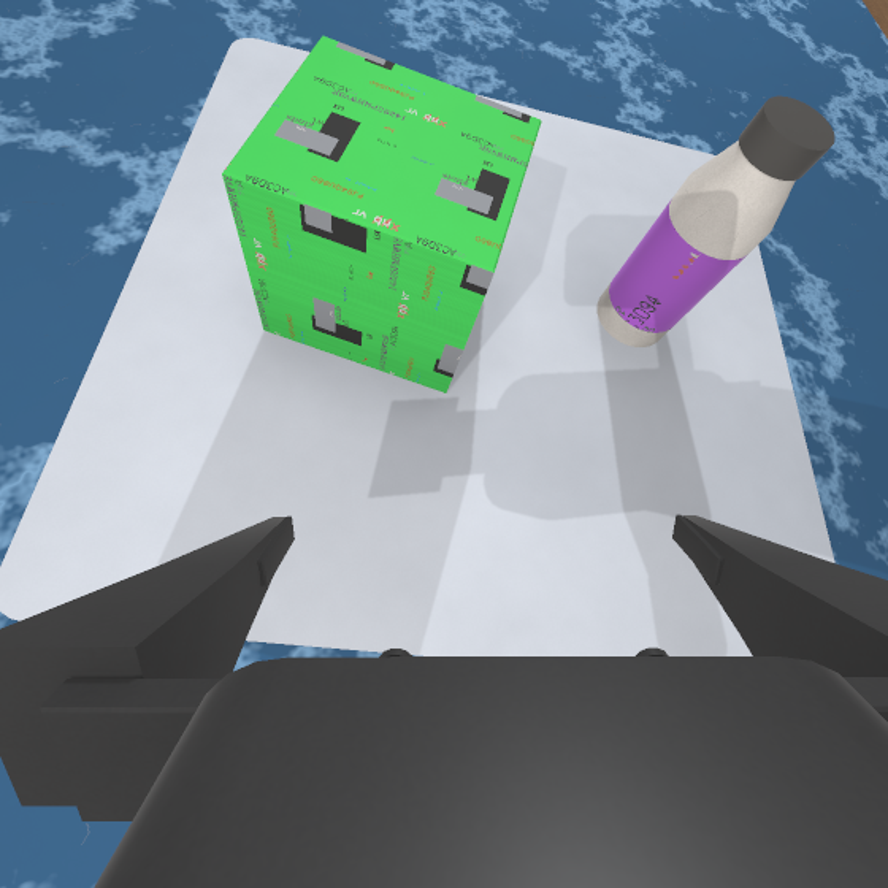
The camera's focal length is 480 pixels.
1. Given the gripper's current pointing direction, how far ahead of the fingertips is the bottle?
4.1 inches forward.
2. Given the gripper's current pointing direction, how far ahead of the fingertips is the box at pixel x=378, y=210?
2.4 inches forward.
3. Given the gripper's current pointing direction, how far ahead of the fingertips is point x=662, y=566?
3.1 inches forward.
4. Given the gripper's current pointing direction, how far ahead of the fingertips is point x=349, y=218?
2.3 inches forward.
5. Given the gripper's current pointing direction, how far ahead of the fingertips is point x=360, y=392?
4.4 inches forward.
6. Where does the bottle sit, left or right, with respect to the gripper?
Right!
